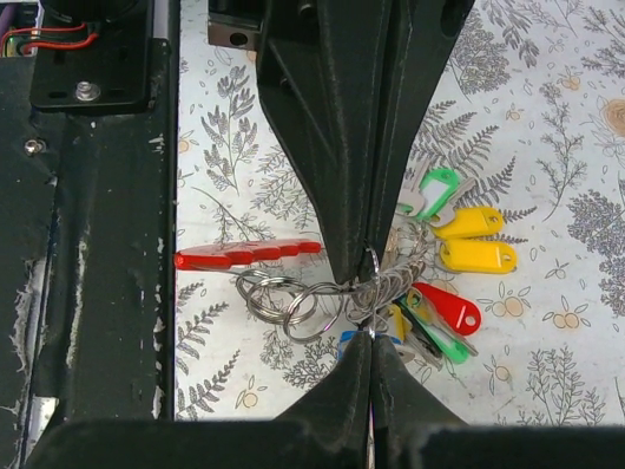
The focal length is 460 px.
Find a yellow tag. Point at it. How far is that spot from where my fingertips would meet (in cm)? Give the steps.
Where the fingertips would meet: pixel (372, 346), depth ≈ 14.9 cm
Yellow tag: pixel (481, 221), depth ≈ 29.4 cm
Ahead = object depth − fingertip depth = 29.4 − 14.9 = 14.5 cm
Right of the fingertips ≈ 6.9 cm
Down from the fingertips ≈ -6.1 cm
Distance = √(ahead² + right² + down²) = √(14.5² + 6.9² + (-6.1)²) = 17.2 cm
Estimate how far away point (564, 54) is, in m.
0.378
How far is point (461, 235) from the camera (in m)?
0.291
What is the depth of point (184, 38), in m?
0.339
